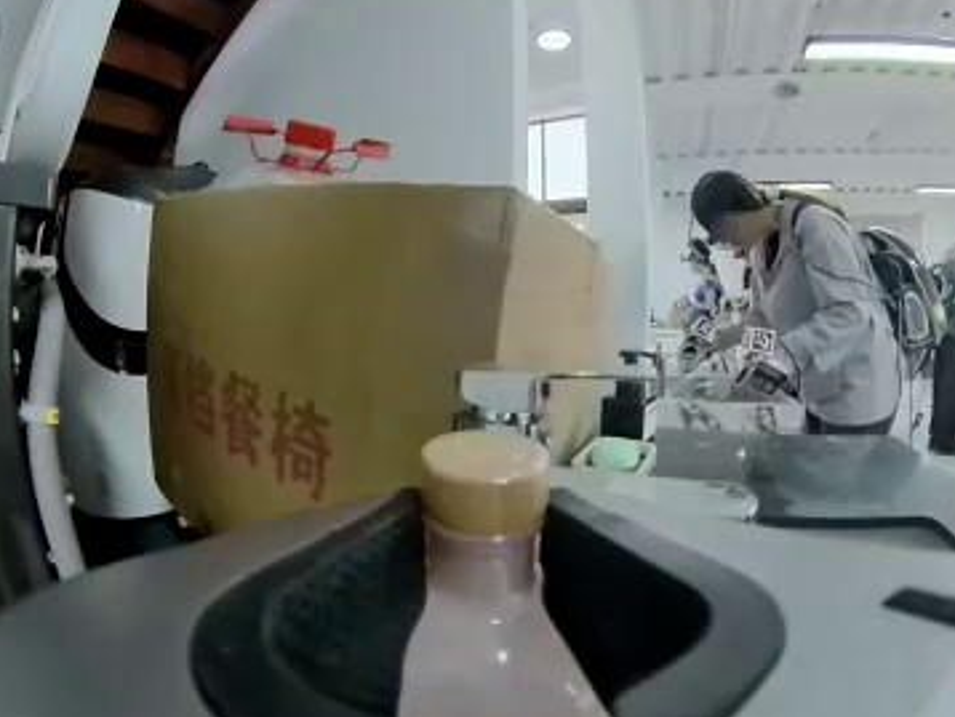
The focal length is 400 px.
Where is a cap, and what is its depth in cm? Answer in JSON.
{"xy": [489, 475], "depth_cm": 8.9}
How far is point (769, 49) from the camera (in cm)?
222.7
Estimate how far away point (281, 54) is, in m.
1.26
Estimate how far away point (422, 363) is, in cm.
28.2
